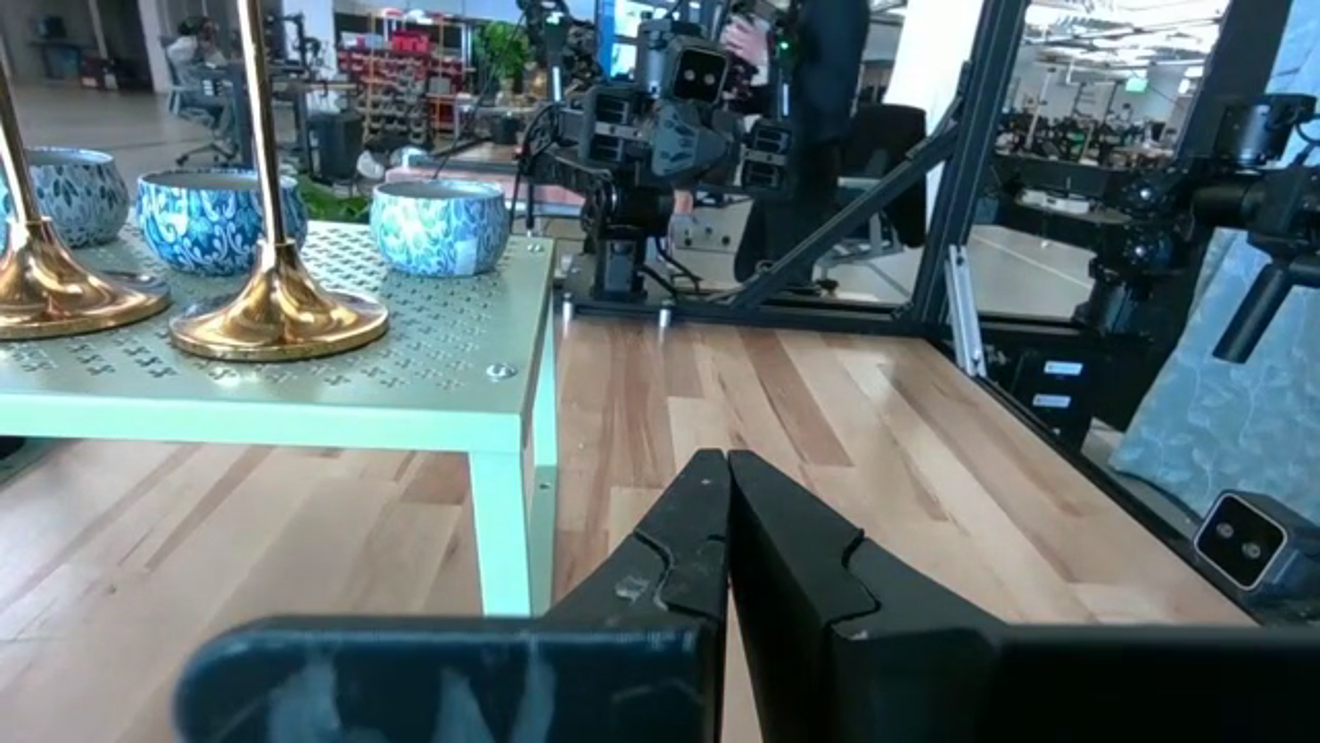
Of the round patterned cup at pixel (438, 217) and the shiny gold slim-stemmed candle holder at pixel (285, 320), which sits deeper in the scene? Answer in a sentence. From the camera's viewpoint, the farther of the round patterned cup at pixel (438, 217) and the shiny gold slim-stemmed candle holder at pixel (285, 320) is the round patterned cup.
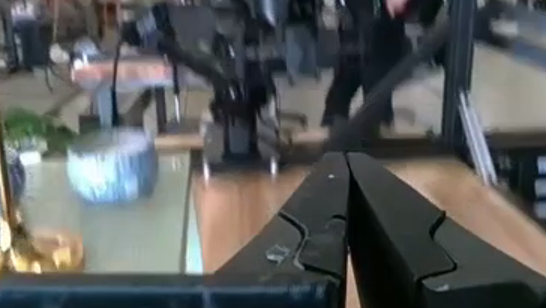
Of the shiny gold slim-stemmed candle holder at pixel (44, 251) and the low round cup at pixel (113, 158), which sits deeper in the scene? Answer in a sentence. From the camera's viewpoint, the farther of the shiny gold slim-stemmed candle holder at pixel (44, 251) and the low round cup at pixel (113, 158) is the low round cup.
